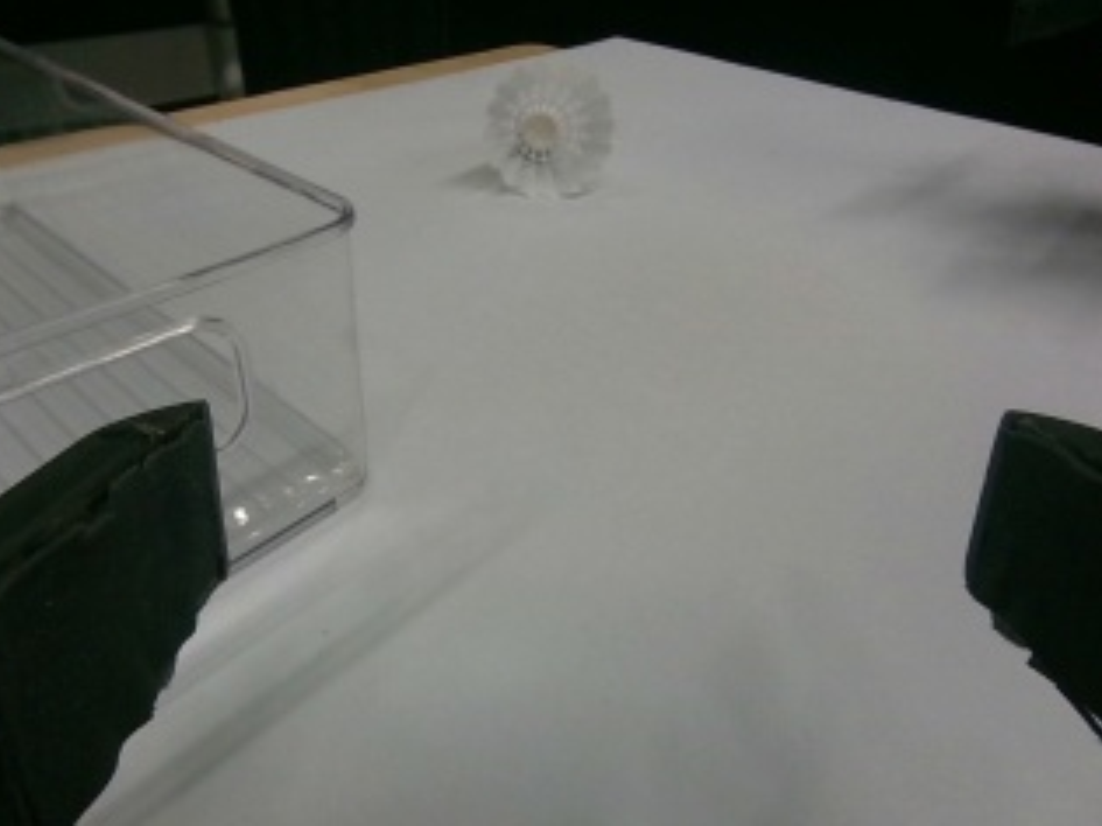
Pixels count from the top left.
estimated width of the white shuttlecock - 60 millimeters
